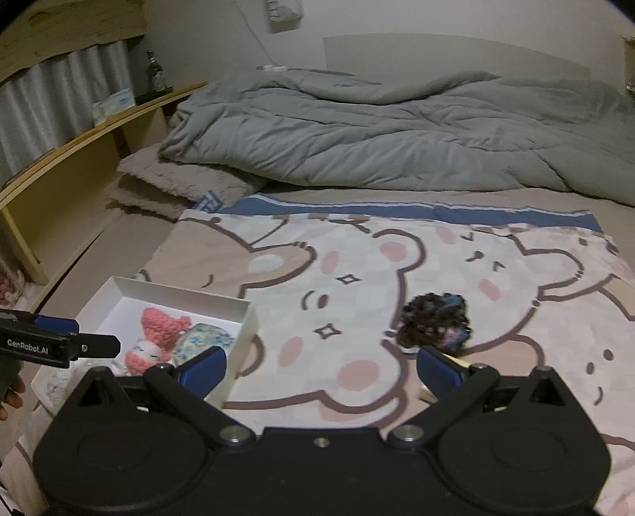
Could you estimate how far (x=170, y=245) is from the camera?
0.554 metres

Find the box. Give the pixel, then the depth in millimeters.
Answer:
(242, 337), 356 millimeters

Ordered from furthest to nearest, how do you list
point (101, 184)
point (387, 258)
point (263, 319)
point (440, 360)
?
point (101, 184), point (387, 258), point (263, 319), point (440, 360)

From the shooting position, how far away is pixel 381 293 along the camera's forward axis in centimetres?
41.6

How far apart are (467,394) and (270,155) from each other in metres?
0.699

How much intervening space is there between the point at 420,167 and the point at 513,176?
0.809 ft

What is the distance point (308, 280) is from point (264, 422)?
229 mm

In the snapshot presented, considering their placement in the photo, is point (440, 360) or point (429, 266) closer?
point (440, 360)

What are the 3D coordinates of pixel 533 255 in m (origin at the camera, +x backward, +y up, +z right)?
(-0.418, 0.036, 0.363)

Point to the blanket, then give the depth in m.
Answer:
(357, 278), 0.445 m

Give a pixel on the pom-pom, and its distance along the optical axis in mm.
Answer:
(434, 324), 322 mm

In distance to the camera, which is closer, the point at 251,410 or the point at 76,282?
the point at 251,410

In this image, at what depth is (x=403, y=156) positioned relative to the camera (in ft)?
2.106

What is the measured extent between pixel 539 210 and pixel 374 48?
83.9cm

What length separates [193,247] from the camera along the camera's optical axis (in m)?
0.558

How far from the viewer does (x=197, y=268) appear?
1.728 feet

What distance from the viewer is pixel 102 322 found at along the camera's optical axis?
0.426 m

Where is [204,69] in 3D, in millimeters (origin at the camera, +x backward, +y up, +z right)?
(-1013, 926, -535)

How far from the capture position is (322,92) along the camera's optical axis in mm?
810

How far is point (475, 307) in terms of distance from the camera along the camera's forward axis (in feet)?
1.225
